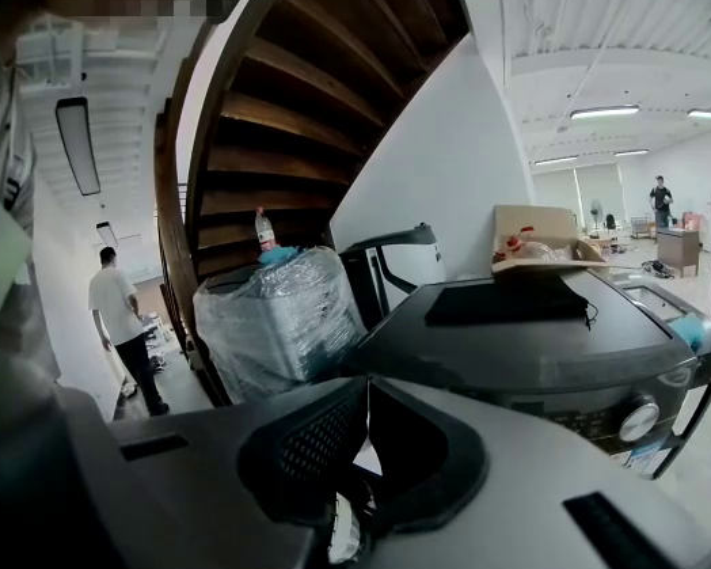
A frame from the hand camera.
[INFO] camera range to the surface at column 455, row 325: 0.40 meters
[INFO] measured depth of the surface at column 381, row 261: 1.21 meters
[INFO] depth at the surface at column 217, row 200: 1.09 meters
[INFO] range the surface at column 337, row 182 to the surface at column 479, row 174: 1.11 meters
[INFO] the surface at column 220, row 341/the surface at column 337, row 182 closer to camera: the surface at column 220, row 341
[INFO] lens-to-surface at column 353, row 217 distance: 1.84 meters
